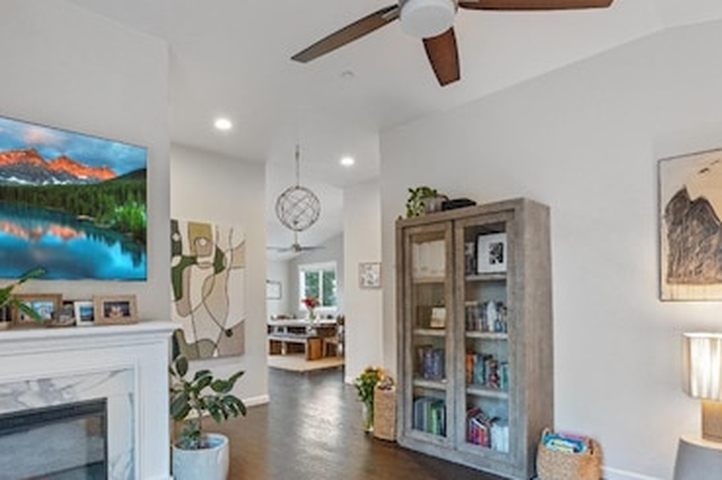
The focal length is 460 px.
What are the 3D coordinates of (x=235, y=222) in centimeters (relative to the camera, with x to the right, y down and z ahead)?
(-147, -17, 527)

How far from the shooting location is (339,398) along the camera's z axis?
543cm

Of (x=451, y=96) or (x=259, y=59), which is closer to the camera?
(x=259, y=59)

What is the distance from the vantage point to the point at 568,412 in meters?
3.31

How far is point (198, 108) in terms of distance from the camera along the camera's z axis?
13.2ft

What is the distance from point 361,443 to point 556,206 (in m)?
2.50

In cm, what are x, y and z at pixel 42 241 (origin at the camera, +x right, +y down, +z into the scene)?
(-170, 2, 236)

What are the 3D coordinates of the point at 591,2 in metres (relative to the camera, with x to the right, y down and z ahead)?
(0.96, -0.97, 2.08)

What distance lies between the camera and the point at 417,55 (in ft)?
10.9

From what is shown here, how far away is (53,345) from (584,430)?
11.2 ft

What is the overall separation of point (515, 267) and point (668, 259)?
916mm

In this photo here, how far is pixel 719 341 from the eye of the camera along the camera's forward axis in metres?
2.55

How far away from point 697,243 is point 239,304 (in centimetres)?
416

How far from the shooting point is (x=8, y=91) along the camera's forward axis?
7.79ft

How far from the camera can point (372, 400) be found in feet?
13.4

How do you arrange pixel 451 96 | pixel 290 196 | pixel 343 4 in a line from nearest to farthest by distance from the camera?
1. pixel 343 4
2. pixel 451 96
3. pixel 290 196

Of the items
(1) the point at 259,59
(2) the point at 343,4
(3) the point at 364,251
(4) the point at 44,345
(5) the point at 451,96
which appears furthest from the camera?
(3) the point at 364,251

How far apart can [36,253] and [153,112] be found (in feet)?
3.69

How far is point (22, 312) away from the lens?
2.18m

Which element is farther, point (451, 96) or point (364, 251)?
point (364, 251)

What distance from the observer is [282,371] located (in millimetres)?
7322

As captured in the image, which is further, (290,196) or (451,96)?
(290,196)

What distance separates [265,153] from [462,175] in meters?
2.33
